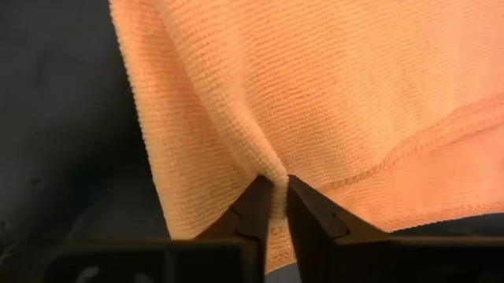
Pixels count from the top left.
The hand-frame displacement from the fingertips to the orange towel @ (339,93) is 0.03 metres right, 0.04 metres up and 0.01 metres forward.
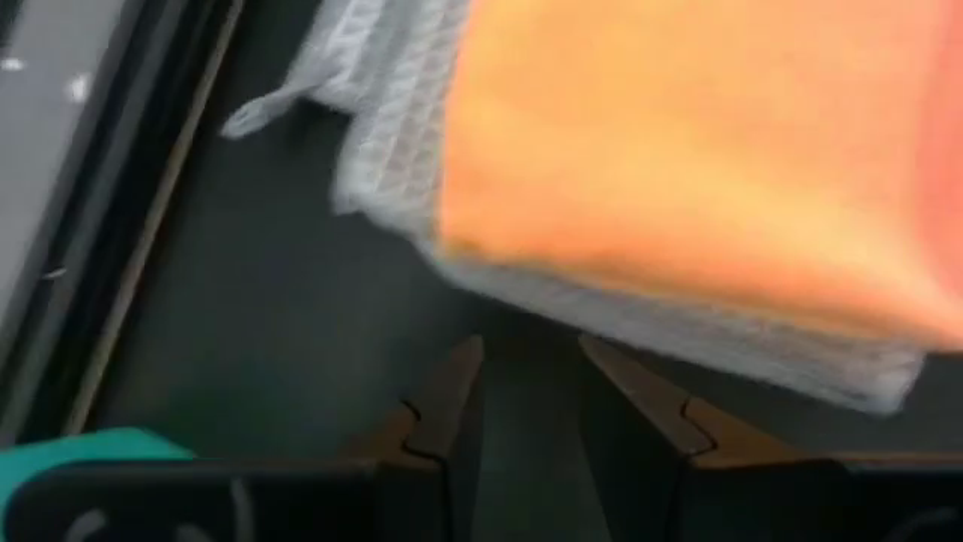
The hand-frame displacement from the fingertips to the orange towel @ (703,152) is 0.04 metres right, 0.04 metres up and 0.03 metres forward.
